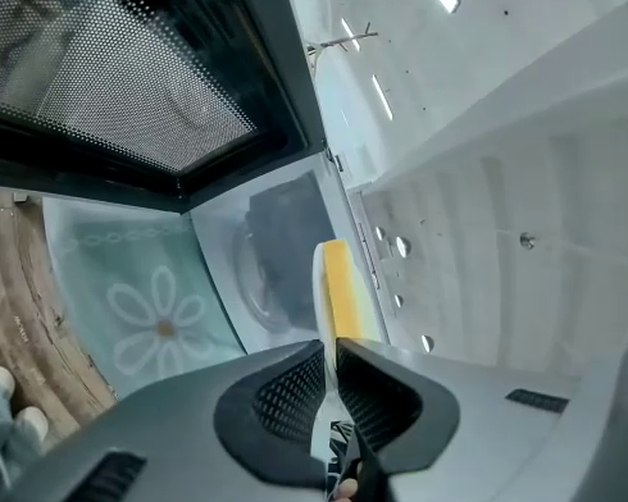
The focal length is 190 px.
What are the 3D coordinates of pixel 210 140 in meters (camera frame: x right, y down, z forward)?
(-0.103, -0.109, 0.164)

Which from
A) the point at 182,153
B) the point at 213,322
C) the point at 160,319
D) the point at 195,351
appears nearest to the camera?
the point at 182,153

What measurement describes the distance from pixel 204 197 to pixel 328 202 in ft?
0.55

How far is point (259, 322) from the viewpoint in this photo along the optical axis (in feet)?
1.05

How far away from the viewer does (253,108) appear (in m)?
0.14

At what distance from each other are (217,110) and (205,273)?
244 millimetres

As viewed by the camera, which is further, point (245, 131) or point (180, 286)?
point (180, 286)

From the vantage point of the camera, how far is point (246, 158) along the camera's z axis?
19.8cm

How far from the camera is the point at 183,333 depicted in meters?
0.22

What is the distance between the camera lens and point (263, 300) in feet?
1.15

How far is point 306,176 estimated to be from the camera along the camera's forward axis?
0.838ft

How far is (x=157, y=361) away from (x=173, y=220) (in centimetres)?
19.3

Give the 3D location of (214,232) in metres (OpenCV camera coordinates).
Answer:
(-0.154, -0.029, 0.283)

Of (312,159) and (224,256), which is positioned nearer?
(312,159)

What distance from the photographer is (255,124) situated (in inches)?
6.32

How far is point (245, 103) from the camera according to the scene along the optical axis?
0.13m

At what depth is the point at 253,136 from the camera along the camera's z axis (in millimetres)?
177

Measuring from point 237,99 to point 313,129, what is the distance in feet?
0.26

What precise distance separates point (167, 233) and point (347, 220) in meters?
0.26

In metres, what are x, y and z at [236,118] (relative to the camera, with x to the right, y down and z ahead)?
(-0.069, -0.117, 0.146)

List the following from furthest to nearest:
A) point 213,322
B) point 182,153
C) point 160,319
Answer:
point 213,322 → point 160,319 → point 182,153

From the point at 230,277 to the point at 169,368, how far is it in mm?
152

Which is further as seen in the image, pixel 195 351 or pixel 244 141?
pixel 195 351
